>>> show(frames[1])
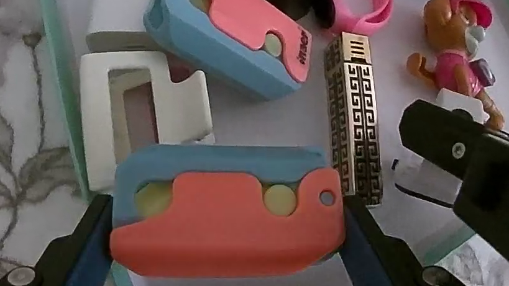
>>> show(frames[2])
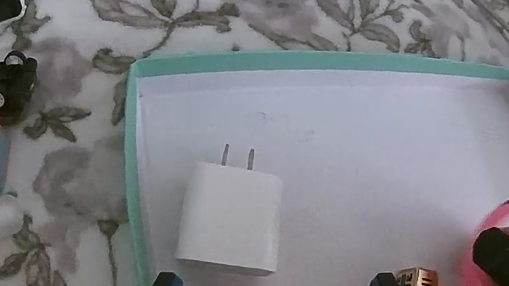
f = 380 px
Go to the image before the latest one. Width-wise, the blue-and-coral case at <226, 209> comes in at 3.9cm.
